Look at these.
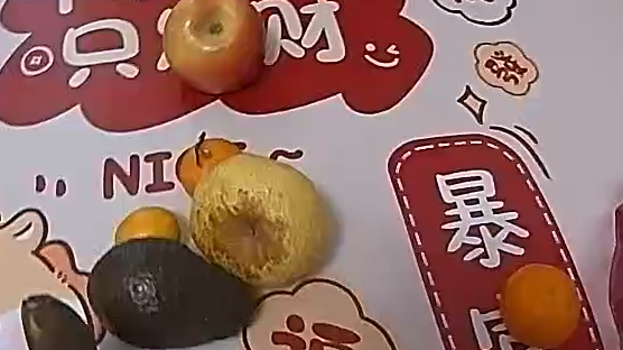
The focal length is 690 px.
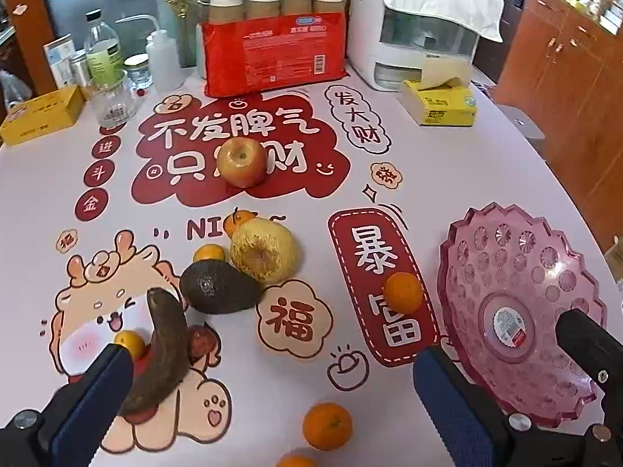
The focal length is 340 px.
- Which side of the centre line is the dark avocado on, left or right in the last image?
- Left
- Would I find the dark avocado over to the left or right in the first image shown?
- Left
